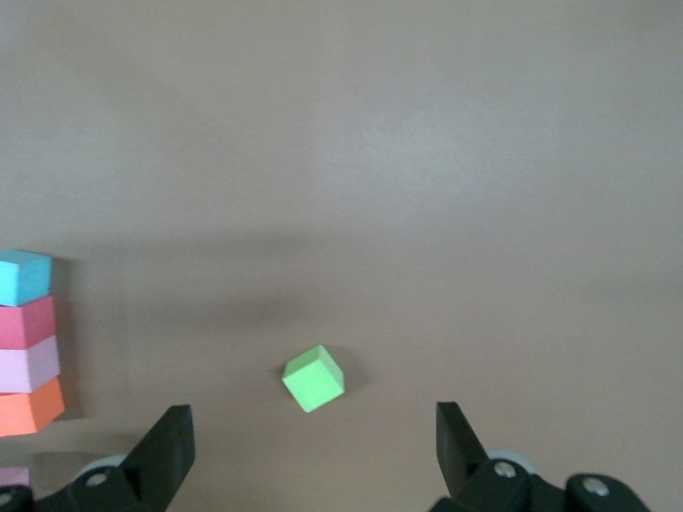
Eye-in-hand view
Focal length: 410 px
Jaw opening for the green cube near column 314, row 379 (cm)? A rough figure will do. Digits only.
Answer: 8
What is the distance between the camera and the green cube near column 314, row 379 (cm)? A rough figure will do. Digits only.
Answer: 55
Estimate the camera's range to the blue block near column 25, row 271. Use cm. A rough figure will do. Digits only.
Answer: 54
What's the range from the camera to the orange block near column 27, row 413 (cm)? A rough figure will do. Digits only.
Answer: 56
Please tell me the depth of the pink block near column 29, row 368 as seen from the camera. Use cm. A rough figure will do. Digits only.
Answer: 56
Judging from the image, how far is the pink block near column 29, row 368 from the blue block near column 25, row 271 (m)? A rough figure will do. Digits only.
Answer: 0.13
